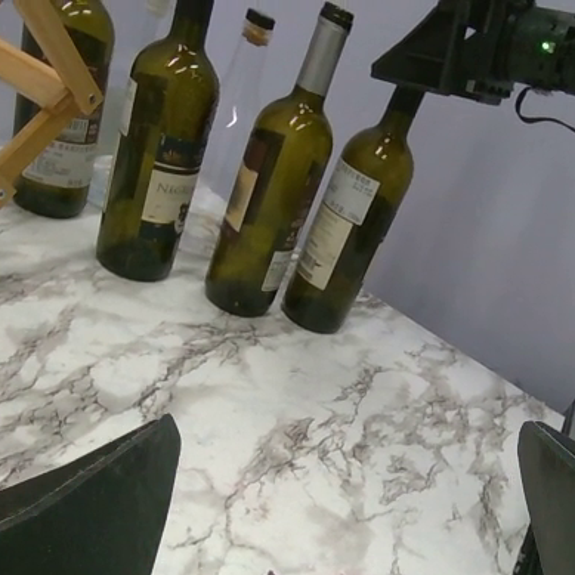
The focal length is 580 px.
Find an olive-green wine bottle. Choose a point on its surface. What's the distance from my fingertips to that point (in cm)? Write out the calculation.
Where the fingertips would meet: pixel (346, 435), depth ≈ 14.9 cm
Olive-green wine bottle: pixel (287, 154), depth ≈ 51.5 cm
Forward = object depth − fingertip depth = 51.5 − 14.9 = 36.6 cm
Right of the fingertips ≈ -7.0 cm
Down from the fingertips ≈ -20.4 cm
Distance = √(forward² + right² + down²) = √(36.6² + (-7.0)² + (-20.4)²) = 42.5 cm
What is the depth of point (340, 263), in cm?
58.6
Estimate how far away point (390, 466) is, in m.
0.501
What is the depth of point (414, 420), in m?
0.575
